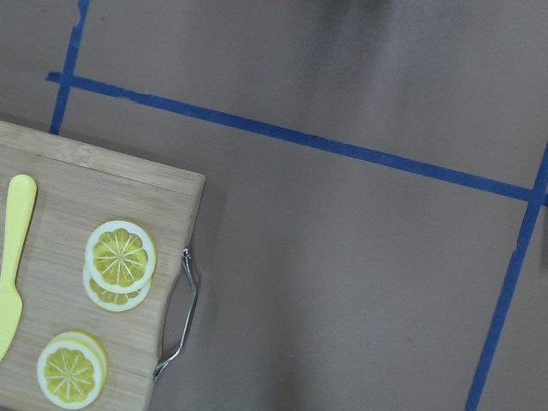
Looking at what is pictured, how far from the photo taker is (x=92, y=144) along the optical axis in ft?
1.117

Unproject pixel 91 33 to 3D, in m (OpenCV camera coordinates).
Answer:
(-0.156, -0.145, 0.336)

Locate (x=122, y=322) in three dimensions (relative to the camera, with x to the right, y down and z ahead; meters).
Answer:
(-0.126, 0.098, 0.327)

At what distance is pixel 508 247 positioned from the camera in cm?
31.5

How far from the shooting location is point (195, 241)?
0.337 meters

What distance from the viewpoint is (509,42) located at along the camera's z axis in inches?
12.08

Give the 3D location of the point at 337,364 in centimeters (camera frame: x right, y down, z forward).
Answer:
(5.3, 13.4, 33.2)

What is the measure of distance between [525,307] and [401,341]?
0.102m

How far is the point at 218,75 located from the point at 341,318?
0.226 metres

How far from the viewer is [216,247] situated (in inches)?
13.21

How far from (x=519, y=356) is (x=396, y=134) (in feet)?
0.675

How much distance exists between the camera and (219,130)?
0.330 metres

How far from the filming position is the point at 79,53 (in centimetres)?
33.8

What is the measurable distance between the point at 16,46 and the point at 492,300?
45.5cm

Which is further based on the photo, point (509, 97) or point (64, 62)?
point (64, 62)

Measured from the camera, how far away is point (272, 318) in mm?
335

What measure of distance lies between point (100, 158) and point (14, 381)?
0.205 metres

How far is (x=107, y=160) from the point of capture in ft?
1.061

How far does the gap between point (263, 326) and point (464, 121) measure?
0.768 feet

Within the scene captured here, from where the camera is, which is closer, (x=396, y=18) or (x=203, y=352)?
(x=396, y=18)
